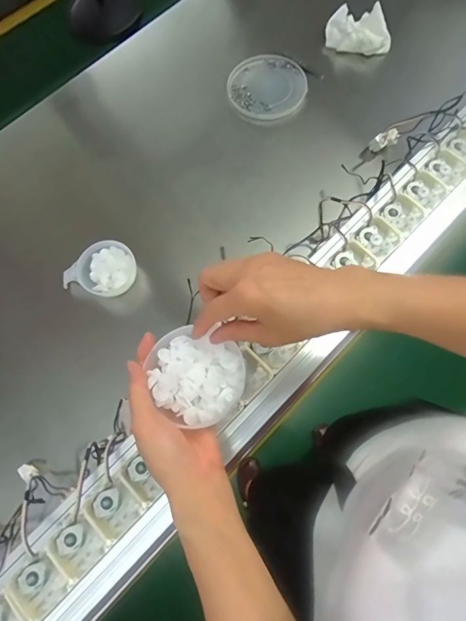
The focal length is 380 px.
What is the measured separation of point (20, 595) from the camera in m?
0.39

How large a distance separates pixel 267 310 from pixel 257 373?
17.4 cm

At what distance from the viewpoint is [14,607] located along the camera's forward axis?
385mm

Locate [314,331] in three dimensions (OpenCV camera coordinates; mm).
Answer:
(63, 16, 295)

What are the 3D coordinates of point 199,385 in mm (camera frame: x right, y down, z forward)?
(-31, 70, 353)

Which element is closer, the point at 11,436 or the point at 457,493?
the point at 457,493

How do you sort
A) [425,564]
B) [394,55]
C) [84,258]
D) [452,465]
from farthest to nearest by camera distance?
[394,55]
[84,258]
[452,465]
[425,564]

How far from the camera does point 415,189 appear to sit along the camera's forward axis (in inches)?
20.79

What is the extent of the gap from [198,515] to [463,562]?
0.18m

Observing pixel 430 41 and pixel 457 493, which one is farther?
pixel 430 41

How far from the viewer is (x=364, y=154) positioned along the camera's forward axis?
76.3cm

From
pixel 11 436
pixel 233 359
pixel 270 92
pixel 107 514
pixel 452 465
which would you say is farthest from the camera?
pixel 11 436

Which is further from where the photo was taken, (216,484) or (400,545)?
(216,484)

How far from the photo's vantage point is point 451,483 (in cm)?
23.2

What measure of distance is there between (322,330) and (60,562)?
36.3 centimetres

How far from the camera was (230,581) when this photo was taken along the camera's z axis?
0.29 metres

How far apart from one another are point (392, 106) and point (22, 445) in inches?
66.76

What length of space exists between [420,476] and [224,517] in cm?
15.5

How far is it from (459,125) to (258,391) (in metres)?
0.49

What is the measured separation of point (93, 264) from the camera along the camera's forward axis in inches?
25.89

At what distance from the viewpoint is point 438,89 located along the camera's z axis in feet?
4.16

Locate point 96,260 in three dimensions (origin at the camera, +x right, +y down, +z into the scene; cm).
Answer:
(-23.5, -8.7, 65.6)

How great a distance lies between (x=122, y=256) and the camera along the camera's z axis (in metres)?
0.66
